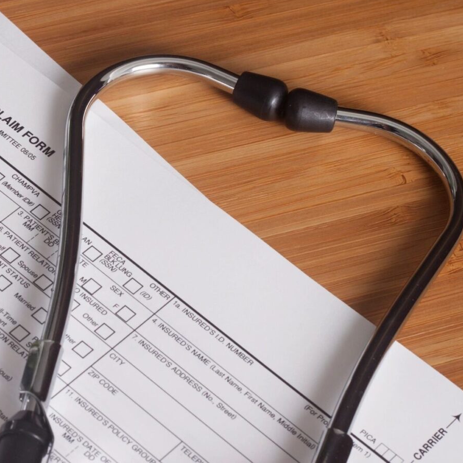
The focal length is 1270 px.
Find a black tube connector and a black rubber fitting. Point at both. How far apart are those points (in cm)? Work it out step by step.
Black tube connector: at (285, 103), depth: about 40.4 cm
Black rubber fitting: at (309, 111), depth: about 40.1 cm
Offset across the image: about 0.8 cm
Depth offset = 40.4 - 40.1 = 0.3 cm
Distance = sqrt(offset across the image^2 + depth offset^2) = sqrt(0.8^2 + 0.3^2) = 0.9 cm
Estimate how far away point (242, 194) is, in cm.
39.6
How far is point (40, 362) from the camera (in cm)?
34.8
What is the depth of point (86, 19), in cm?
43.5
